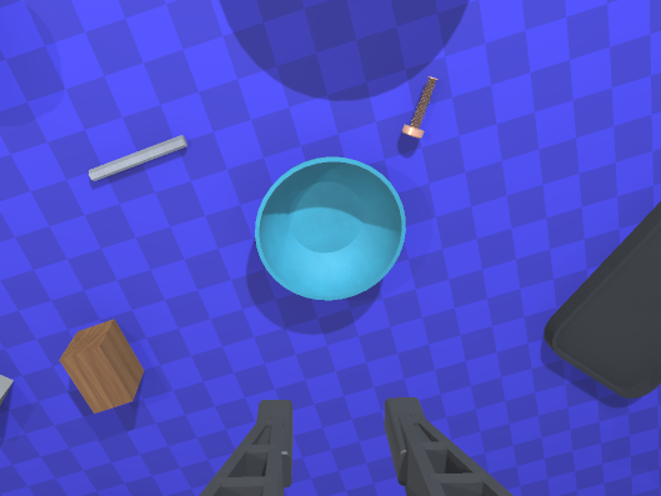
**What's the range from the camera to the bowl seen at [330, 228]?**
around 0.410m

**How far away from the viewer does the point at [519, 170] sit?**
around 0.415m

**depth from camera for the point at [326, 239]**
around 0.414m

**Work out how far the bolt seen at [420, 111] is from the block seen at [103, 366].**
around 0.302m

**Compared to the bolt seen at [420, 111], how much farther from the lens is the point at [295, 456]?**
around 0.118m

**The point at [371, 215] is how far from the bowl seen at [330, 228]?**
around 0.033m

